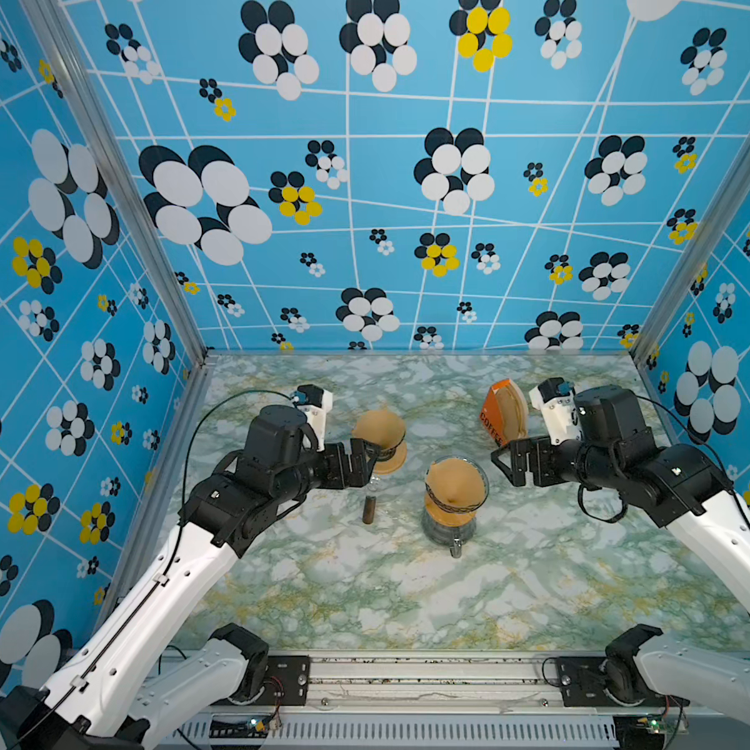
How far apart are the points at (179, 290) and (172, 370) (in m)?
0.20
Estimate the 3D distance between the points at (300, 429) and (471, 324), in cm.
77.6
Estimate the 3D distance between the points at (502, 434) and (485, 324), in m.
0.34
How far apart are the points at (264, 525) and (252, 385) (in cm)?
70.2
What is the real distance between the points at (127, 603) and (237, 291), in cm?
83.4
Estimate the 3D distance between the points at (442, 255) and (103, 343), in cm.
72.4
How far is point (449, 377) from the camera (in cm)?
117.5
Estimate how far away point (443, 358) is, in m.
1.23
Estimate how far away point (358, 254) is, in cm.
105.3
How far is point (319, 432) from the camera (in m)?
0.64
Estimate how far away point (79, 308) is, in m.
0.81
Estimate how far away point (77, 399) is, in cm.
79.6
